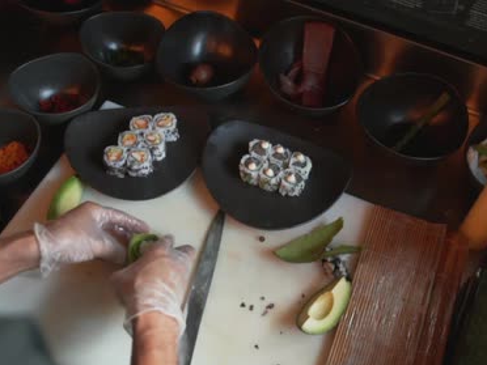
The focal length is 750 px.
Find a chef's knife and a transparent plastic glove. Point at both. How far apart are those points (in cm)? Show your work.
Chef's knife: pixel (199, 292), depth ≈ 95.1 cm
Transparent plastic glove: pixel (87, 236), depth ≈ 93.4 cm
Difference in the image plane ≈ 15.6 cm
Depth difference = 95.1 − 93.4 = 1.7 cm
Straight-line distance = √(difference in the image plane² + depth difference²) = √(15.6² + 1.7²) = 15.7 cm
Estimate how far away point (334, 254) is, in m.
0.98
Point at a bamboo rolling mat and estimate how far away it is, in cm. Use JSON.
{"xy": [398, 312], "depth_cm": 94.0}
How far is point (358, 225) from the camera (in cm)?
101.7
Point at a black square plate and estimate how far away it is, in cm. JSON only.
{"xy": [265, 200], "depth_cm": 102.6}
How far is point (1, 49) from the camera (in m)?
1.21
